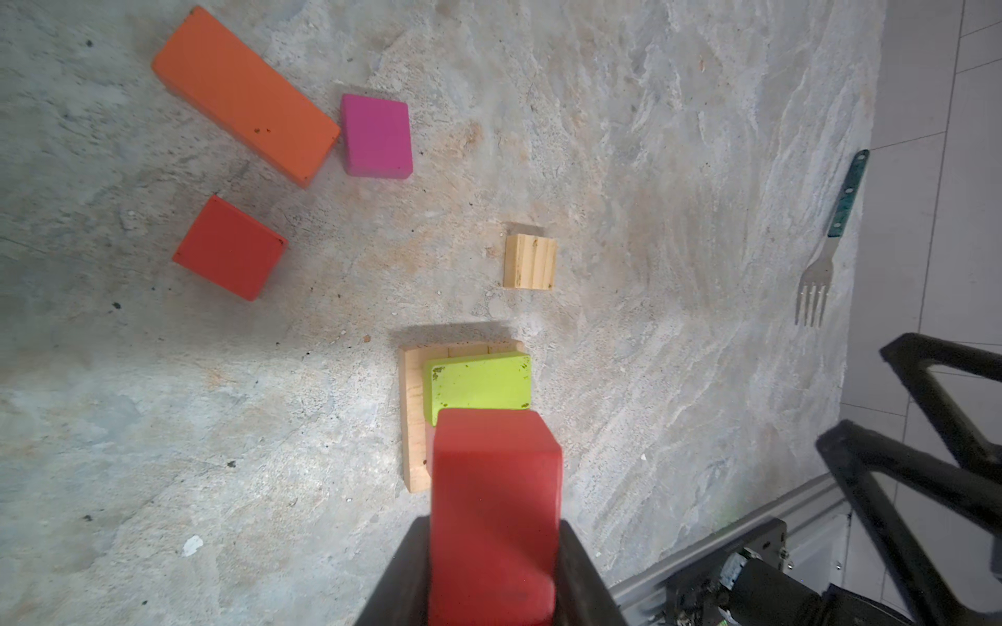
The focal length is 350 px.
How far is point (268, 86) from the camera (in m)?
0.147
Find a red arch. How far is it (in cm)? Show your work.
Location: (496, 476)
Opposite edges: (431, 516), (560, 519)
Apparent size = √((560 − 431)² + (519 − 516)²) = 129 px
Actual size ≈ 2.9 cm
Distance = focal length × actual size / apparent size = 350 × 2.9 / 129 = 7.9 cm
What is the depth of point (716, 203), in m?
0.312
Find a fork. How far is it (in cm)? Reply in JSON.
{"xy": [823, 260], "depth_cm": 39.0}
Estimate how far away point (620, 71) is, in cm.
24.7
